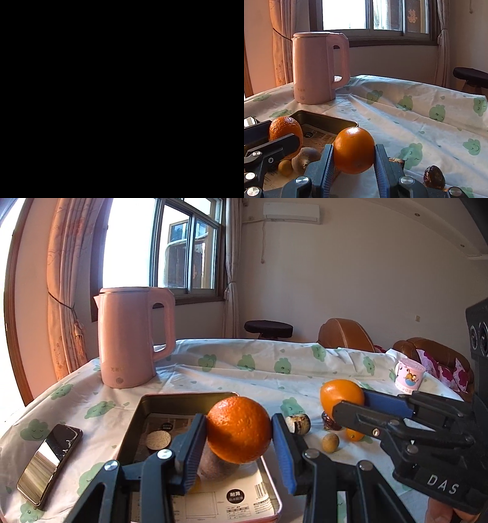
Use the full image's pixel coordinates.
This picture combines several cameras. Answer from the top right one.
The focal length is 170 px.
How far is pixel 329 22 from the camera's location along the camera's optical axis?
126.4cm

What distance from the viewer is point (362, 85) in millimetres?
518

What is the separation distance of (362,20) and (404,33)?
0.578m

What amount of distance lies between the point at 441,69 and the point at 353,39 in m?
1.439

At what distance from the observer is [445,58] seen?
210.9cm

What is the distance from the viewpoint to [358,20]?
1.433 metres

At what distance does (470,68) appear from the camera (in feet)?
6.452

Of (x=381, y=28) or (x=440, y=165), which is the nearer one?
(x=440, y=165)

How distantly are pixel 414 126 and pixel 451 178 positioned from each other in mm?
164

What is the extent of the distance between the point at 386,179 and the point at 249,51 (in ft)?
3.820

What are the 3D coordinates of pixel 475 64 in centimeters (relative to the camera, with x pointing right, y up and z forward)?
(162.5, 52.6, 200.8)

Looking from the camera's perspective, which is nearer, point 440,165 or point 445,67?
point 440,165

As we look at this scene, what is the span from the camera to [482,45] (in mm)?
1842

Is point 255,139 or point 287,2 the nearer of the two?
point 255,139

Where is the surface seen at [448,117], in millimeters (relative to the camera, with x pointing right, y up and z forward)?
(209, -44, 376)

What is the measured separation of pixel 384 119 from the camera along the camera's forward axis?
0.389 meters

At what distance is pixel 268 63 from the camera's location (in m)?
0.964
